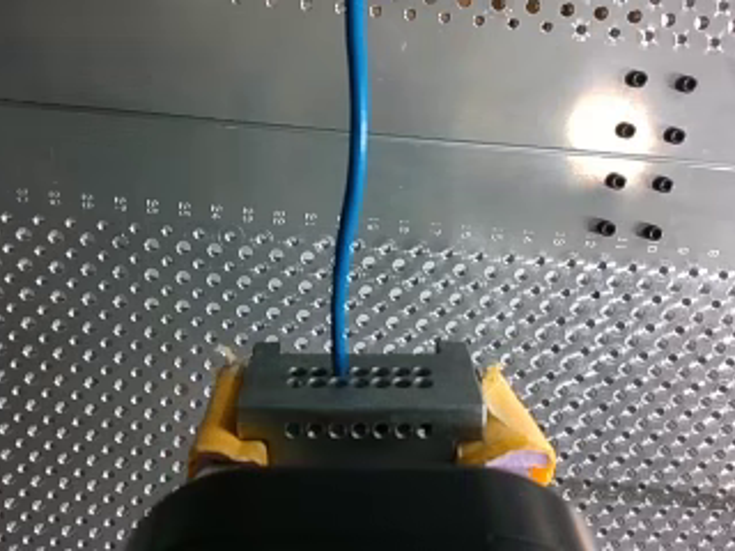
What's the distance from my viewpoint to the spot at [79, 168]? Measure in m. Roughly is fine. Return JSON.
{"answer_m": 0.43}
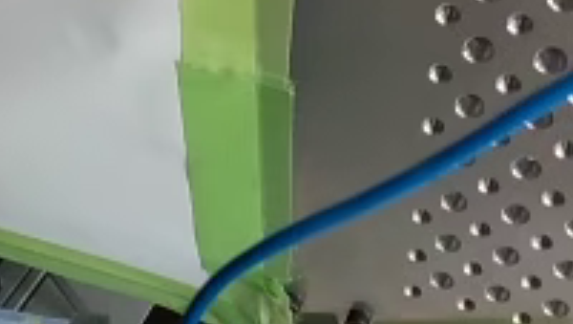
What's the distance from my viewpoint to the spot at [176, 75]? Measure in m. Roughly is fine. Return JSON.
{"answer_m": 0.32}
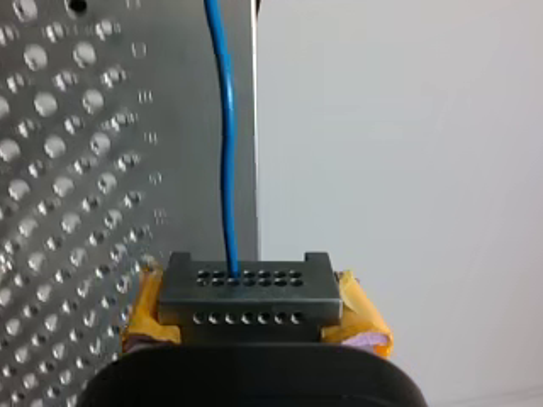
What's the distance from my viewpoint to the spot at [508, 80]? Measure in m. Roughly is fine. Return JSON.
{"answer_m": 0.98}
